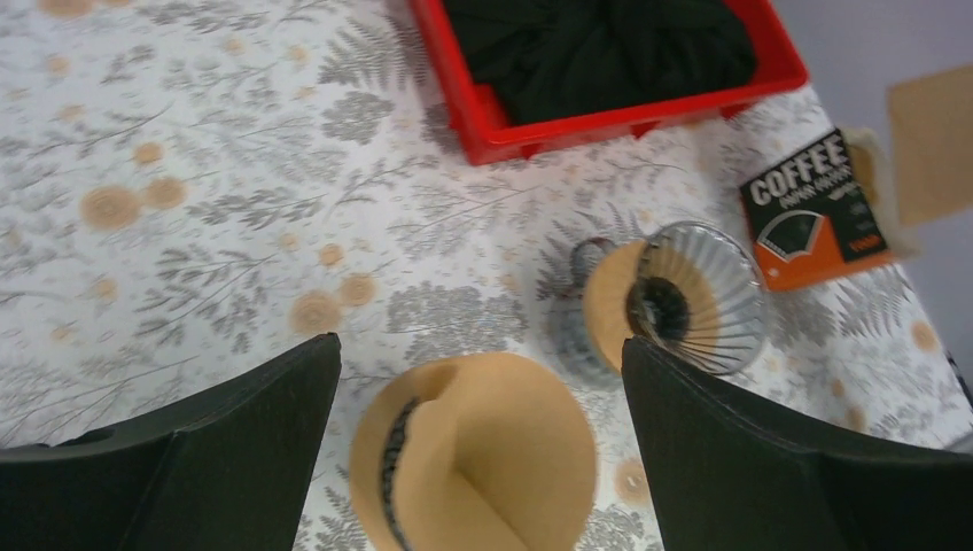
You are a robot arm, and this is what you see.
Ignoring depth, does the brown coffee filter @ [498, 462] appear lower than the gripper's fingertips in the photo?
yes
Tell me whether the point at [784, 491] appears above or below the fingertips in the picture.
below
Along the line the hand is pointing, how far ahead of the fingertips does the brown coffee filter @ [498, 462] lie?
1.2 centimetres
